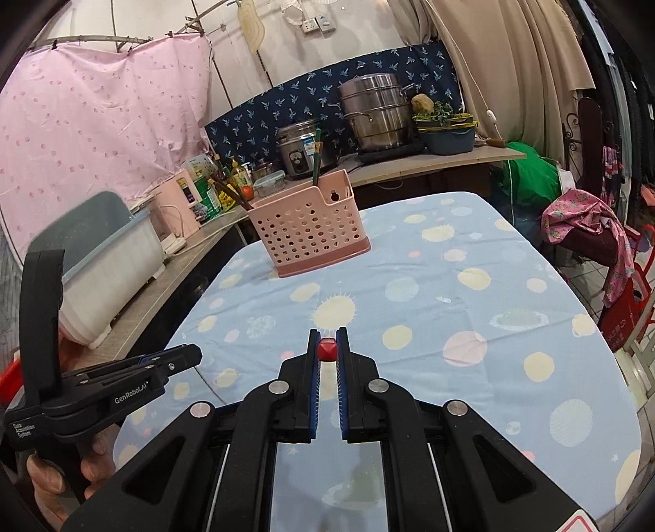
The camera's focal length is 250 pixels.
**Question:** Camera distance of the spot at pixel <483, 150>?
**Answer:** 29.8 inches

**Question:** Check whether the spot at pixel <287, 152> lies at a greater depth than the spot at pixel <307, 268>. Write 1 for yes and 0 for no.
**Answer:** 1

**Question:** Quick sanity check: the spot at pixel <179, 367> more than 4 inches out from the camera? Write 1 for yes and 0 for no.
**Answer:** 1

